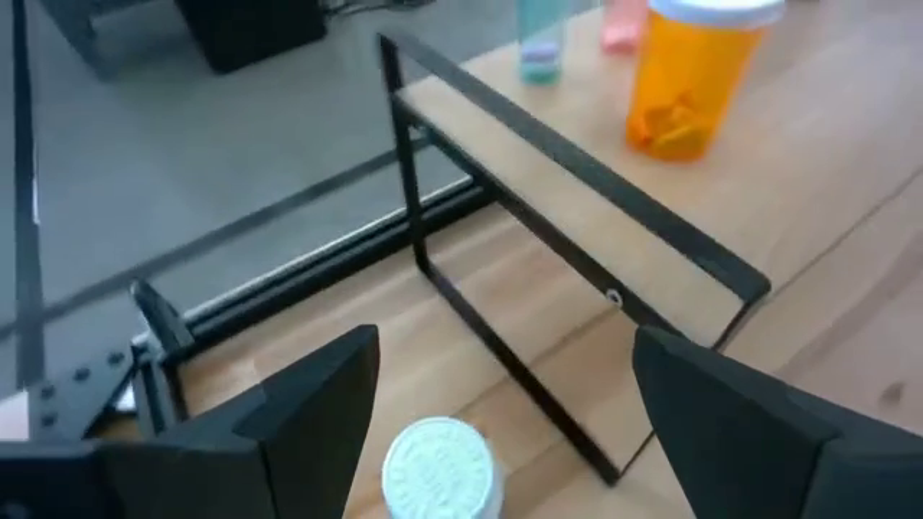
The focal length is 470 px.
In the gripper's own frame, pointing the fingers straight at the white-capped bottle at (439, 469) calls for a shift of 20 millimetres to the left and 74 millimetres down.
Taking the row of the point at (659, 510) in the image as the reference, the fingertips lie above it.
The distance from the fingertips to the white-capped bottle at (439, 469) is 85 millimetres.
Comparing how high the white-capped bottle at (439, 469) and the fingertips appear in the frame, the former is lower.
